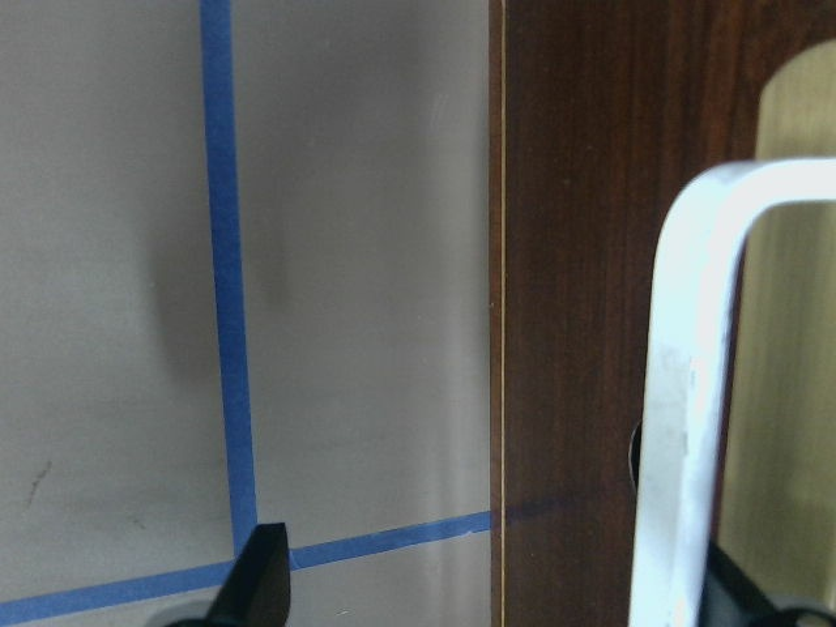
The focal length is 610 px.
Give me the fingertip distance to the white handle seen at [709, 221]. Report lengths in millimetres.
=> 97
